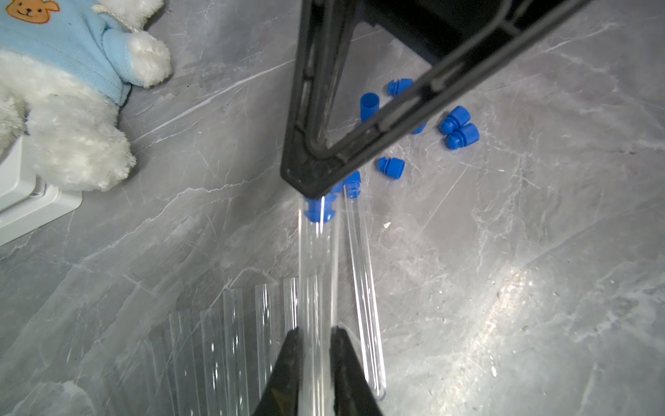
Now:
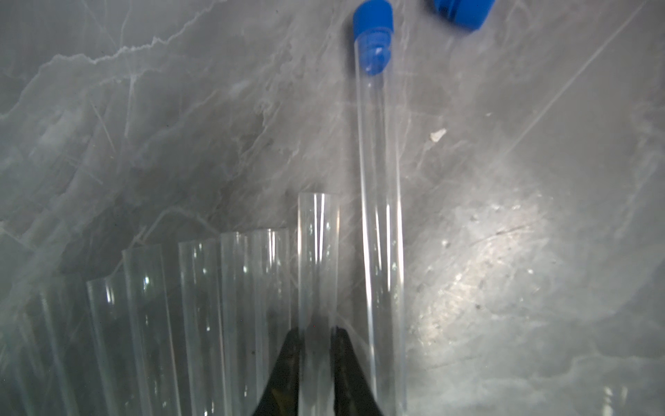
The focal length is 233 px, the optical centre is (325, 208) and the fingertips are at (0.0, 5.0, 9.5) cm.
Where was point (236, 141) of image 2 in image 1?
[285, 230]
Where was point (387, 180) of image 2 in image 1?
[363, 248]
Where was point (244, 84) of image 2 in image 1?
[290, 202]
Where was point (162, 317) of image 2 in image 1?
[239, 334]
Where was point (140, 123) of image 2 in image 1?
[232, 222]
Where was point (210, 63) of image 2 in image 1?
[272, 192]
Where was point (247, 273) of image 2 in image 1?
[292, 303]
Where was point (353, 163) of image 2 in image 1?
[346, 239]
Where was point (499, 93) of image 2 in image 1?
[412, 205]
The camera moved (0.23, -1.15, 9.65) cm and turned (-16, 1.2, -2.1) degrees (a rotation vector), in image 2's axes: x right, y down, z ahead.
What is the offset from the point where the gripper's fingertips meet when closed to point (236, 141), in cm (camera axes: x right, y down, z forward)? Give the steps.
In image 1: (285, 230)
Lens distortion: small
Without the rotation = (285, 230) rotated by (16, -1.2, 2.1) degrees = (280, 163)
Disparity in x = 280 - 236 = 44 px
Pixels from centre = 280 - 325 = -45 px
Depth = (focal length * move right - pixels from centre * move ahead) / disparity = (233 * 0.23 - (-45) * 9.65) / 44 = (53.59 - (-434.25)) / 44 = 487.84 / 44 = 11.1 cm
Right of the camera: about -4.2 cm
Down from the camera: about -3.0 cm
From the fingertips = (right, down, depth) - fingertips = (-4.2, -3.0, 11.1) - (0.0, 5.0, 9.5) = (-4.2, -8.0, 1.6) cm
Between the fingers? no
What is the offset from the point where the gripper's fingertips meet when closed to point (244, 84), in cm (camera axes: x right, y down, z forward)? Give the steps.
In image 1: (290, 202)
Lens distortion: small, but non-square pixels can throw off triangulation
Depth by eye: about 10.9 cm
Right of the camera: about -3.8 cm
Down from the camera: about -5.4 cm
From the fingertips = (right, down, depth) - fingertips = (-3.8, -5.4, 10.9) - (0.0, 5.0, 9.5) = (-3.8, -10.4, 1.4) cm
Between the fingers? no
